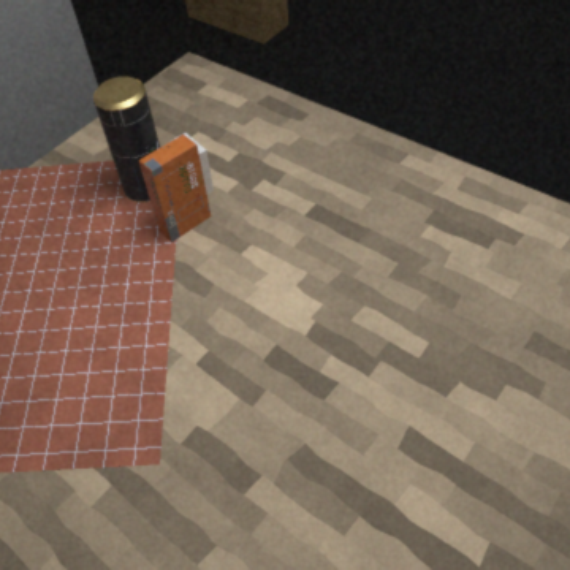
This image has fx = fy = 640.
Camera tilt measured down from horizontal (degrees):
52
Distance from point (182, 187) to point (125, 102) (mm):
99
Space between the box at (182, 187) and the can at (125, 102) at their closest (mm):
41
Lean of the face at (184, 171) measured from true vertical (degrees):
0
